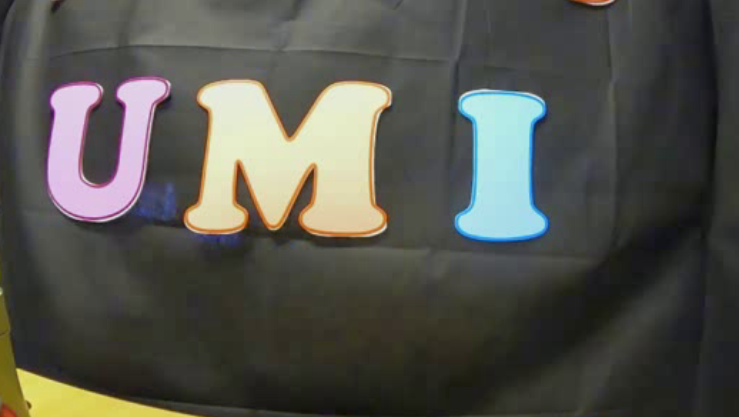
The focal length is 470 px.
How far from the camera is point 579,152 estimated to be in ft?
2.73

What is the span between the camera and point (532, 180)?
824 mm

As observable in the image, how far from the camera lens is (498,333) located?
801 mm

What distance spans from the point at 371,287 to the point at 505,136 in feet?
1.29

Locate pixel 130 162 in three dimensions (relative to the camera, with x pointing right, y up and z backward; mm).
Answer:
(-465, 112, -824)

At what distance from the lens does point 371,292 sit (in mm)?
811

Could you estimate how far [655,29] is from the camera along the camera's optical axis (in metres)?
0.83

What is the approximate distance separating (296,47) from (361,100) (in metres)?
0.18

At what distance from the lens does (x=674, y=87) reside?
824 millimetres

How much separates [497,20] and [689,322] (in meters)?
0.81

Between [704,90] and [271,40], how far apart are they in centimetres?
90.9

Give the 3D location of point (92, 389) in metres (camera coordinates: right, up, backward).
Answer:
(-0.611, -0.393, -0.796)

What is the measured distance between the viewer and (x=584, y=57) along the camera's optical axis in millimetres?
841

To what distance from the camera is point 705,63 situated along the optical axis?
2.678ft

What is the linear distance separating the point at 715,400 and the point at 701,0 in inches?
41.85

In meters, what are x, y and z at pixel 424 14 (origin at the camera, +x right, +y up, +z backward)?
(0.091, 0.437, -0.860)

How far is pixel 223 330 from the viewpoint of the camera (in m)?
0.81

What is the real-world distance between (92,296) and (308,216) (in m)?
0.49
